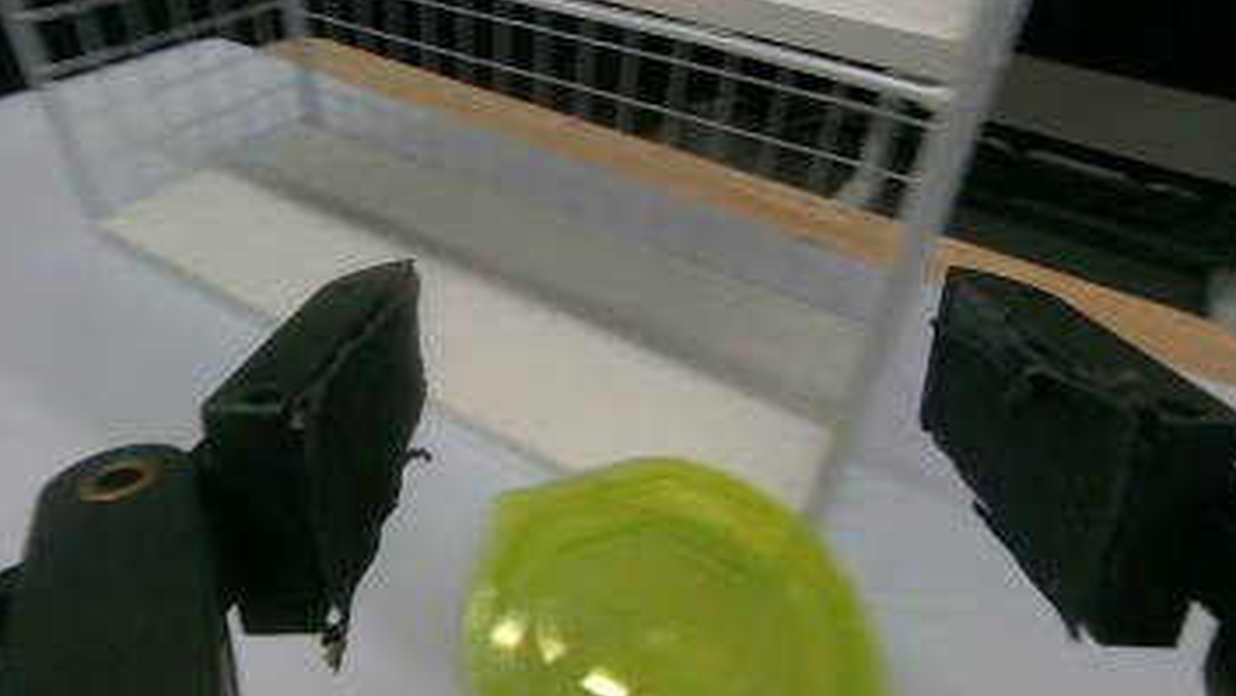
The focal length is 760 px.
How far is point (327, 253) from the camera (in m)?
0.402
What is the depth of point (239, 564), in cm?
7.0
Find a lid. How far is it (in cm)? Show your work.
Position in the image: (670, 585)
Opposite edges: (470, 578), (845, 578)
Span in pixels = 845 - 470 = 375 px
True span ≈ 10.3 cm
Depth = focal length · true span / span in pixels = 760 · 10.3 / 375 = 20.9 cm
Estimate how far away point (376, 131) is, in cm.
54.6
